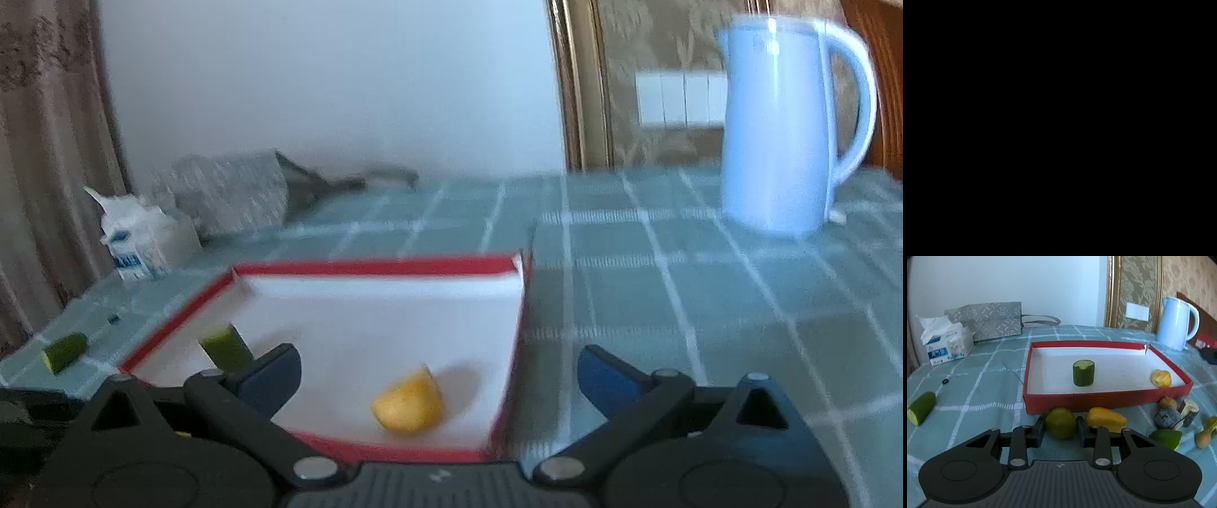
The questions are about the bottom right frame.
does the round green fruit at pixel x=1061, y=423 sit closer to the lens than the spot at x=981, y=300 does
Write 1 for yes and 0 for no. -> 1
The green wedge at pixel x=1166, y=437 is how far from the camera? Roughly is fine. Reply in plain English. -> 119 mm or so.
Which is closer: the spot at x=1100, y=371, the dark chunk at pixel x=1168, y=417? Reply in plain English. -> That's the dark chunk at pixel x=1168, y=417.
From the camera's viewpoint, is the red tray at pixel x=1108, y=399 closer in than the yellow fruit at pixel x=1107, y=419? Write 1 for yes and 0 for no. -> 0
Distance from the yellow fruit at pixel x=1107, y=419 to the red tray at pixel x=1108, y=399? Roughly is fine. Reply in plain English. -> 38 mm
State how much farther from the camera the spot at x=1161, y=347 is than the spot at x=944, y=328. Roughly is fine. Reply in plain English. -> Something like 183 mm.
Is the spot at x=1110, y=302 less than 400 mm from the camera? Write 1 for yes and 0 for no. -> 0
